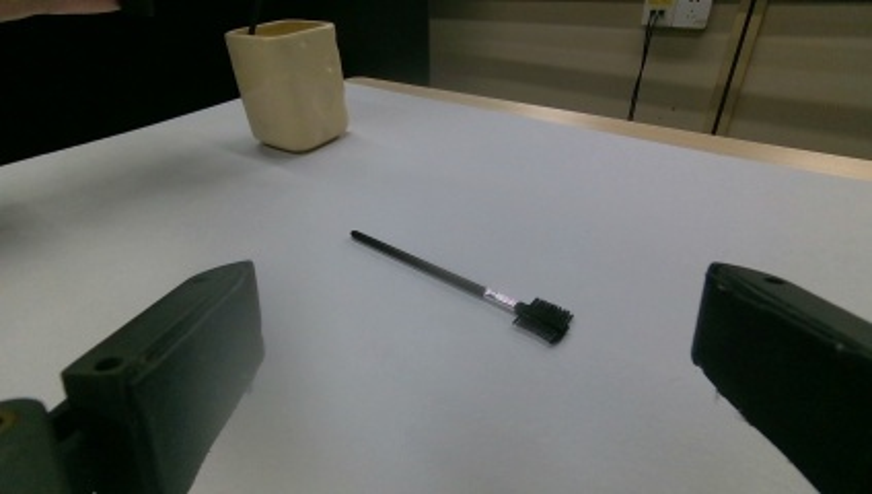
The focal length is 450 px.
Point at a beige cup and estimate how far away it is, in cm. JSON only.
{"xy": [286, 62], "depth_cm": 39.6}
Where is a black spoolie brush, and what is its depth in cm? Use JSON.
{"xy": [543, 318], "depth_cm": 23.3}
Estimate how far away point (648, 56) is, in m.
1.333
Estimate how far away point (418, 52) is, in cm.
137.1
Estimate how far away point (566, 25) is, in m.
1.422
